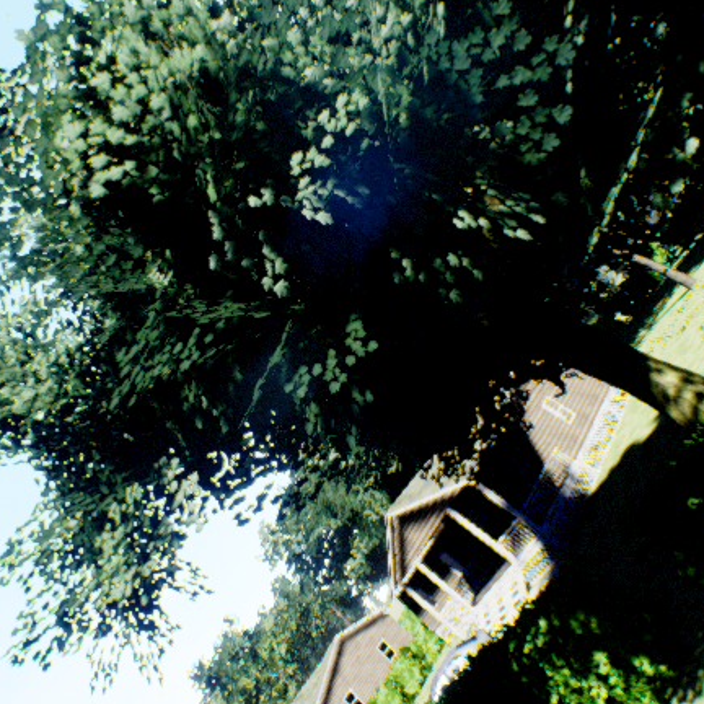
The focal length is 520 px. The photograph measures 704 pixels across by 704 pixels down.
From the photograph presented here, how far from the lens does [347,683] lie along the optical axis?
46.0 m

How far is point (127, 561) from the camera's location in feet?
23.0

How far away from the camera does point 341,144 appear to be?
4.59 metres

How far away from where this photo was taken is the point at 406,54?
4359 millimetres

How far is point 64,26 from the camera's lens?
402cm

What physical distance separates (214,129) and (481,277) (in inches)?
102

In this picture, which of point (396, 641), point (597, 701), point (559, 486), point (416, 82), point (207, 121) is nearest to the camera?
point (207, 121)

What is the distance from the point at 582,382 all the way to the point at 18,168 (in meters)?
30.1

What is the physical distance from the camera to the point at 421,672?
128 ft

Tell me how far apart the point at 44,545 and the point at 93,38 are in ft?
25.7

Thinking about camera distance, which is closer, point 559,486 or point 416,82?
point 416,82

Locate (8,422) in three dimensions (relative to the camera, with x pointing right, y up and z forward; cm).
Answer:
(-459, -92, 672)

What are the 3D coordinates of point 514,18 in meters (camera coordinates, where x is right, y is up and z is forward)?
(1.20, 2.51, 3.78)

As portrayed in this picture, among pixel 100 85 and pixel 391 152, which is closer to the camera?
pixel 100 85

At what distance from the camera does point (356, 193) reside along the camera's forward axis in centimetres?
464

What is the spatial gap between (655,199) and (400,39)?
147 inches

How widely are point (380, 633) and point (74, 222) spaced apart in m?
51.8

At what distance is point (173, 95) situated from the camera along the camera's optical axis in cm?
398

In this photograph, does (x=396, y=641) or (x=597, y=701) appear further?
(x=396, y=641)

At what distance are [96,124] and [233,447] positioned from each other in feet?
16.0

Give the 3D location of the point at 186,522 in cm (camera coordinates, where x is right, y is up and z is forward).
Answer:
(-204, -204, 644)

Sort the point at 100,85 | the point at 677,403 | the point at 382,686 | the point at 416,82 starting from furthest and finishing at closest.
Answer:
the point at 382,686 > the point at 677,403 > the point at 416,82 > the point at 100,85

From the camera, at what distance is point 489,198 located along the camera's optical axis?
6.63 meters
